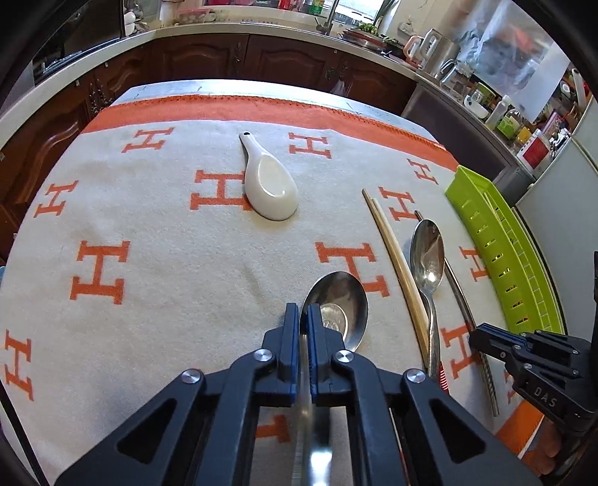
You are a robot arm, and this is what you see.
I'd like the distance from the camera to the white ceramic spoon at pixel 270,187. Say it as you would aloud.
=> one hundred sixty-one millimetres
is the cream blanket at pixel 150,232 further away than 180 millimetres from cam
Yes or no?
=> no
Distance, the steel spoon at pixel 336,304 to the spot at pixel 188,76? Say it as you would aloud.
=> nine hundred twenty-eight millimetres
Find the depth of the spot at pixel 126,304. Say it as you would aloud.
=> one hundred four millimetres
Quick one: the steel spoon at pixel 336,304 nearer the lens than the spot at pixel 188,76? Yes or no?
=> yes
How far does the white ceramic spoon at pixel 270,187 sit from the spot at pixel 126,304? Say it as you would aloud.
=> one hundred twenty-five millimetres
